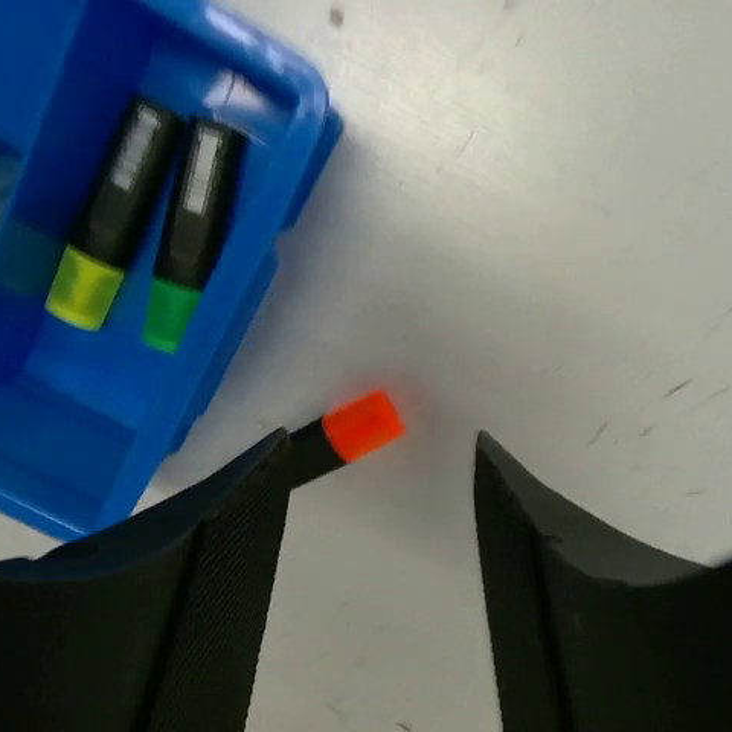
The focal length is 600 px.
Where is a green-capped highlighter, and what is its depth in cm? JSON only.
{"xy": [203, 194], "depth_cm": 25.6}
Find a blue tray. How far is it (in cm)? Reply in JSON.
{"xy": [51, 420], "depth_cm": 27.7}
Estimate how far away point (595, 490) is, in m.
0.32
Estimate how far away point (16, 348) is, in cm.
27.2
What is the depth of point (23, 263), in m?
0.24
